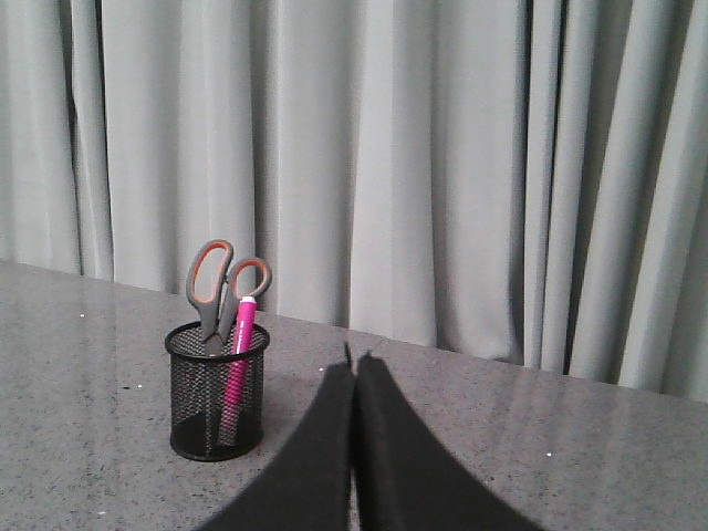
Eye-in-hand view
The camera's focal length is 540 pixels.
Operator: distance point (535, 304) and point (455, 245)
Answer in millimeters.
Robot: About 132 mm.
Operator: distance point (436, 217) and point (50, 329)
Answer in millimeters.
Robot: About 531 mm.
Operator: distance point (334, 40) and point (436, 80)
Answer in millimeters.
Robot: About 149 mm.
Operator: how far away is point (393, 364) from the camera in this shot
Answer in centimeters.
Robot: Close to 67.1 cm.
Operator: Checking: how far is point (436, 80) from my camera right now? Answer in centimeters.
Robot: About 70.3 cm.
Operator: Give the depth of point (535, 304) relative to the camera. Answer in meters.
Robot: That's 0.695 m.
